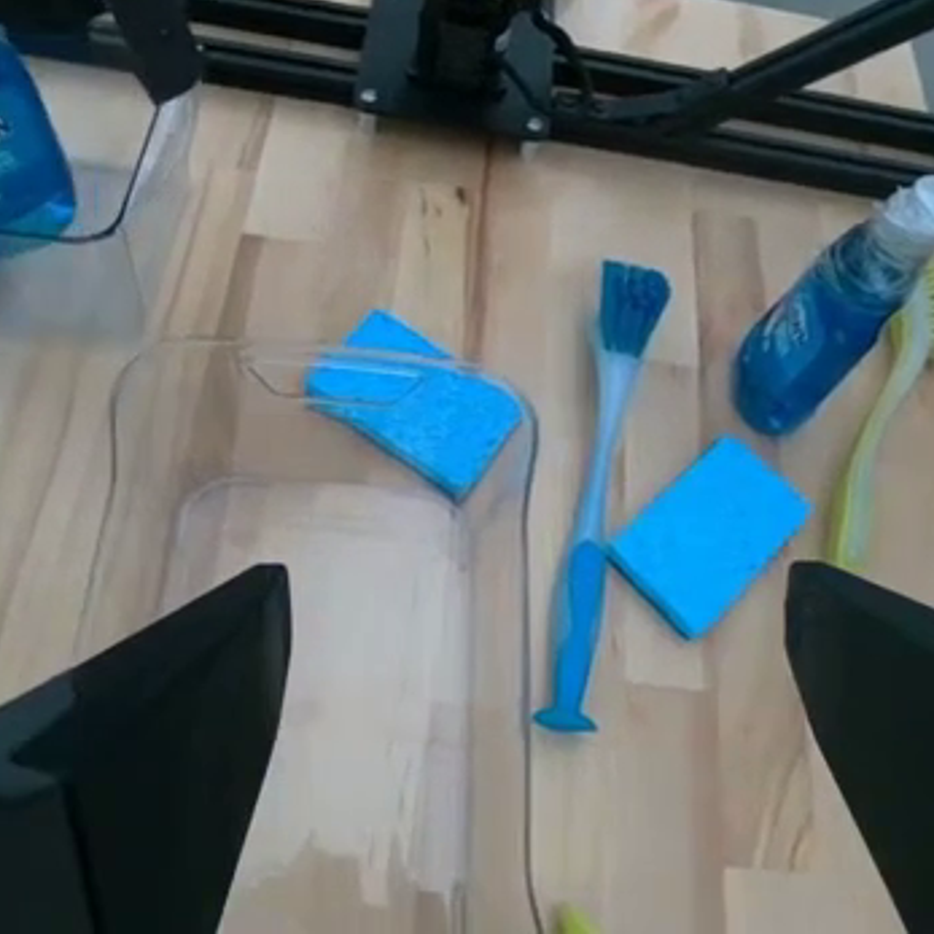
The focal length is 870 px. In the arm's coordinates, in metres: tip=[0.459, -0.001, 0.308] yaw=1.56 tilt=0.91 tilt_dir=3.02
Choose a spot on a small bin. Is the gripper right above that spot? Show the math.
Small bin: pixel (386, 849)
Where the gripper would land: (391, 878)
Offset right in the image ≈ -0.002 m
Offset up in the image ≈ 0.011 m
Image right, in the arm's axes = (cos(yaw), sin(yaw)) = (cos(1.56), sin(1.56)) = (0.011, 1.000)
Image up, in the arm's axes = (-sin(yaw), cos(yaw)) = (-1.000, 0.011)
Move = offset right × image right + offset up × image up = -0.002 × (0.011, 1.000) + 0.011 × (-1.000, 0.011) = (-0.011, -0.002) m
Goal = tip + move = (0.459, -0.001) + (-0.011, -0.002) = (0.448, -0.003) m
Distance to move = √((-0.011)² + (-0.002)²) = 0.011 m
Lined up (within 0.02 m)? 0.011 < 0.02, so yes
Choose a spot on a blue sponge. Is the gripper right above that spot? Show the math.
Blue sponge: pixel (725, 515)
Where the gripper would land: (391, 878)
Offset right in the image ≈ 0.166 m
Offset up in the image ≈ 0.173 m
Image right, in the arm's axes = (cos(yaw), sin(yaw)) = (cos(1.56), sin(1.56)) = (0.011, 1.000)
Image up, in the arm's axes = (-sin(yaw), cos(yaw)) = (-1.000, 0.011)
Move = offset right × image right + offset up × image up = 0.166 × (0.011, 1.000) + 0.173 × (-1.000, 0.011) = (-0.171, 0.168) m
Goal = tip + move = (0.459, -0.001) + (-0.171, 0.168) = (0.288, 0.167) m
Distance to move = √((-0.171)² + 0.168²) = 0.240 m
Lined up (within 0.02 m)? 0.240 ≥ 0.02, so no
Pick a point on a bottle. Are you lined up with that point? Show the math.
Bottle: pixel (811, 340)
Where the gripper would land: (391, 878)
Offset right in the image ≈ 0.196 m
Offset up in the image ≈ 0.240 m
Image right, in the arm's axes = (cos(yaw), sin(yaw)) = (cos(1.56), sin(1.56)) = (0.011, 1.000)
Image up, in the arm's axes = (-sin(yaw), cos(yaw)) = (-1.000, 0.011)
Move = offset right × image right + offset up × image up = 0.196 × (0.011, 1.000) + 0.240 × (-1.000, 0.011) = (-0.238, 0.199) m
Goal = tip + move = (0.459, -0.001) + (-0.238, 0.199) = (0.221, 0.198) m
Distance to move = √((-0.238)² + 0.199²) = 0.310 m
Lined up (within 0.02 m)? 0.310 ≥ 0.02, so no
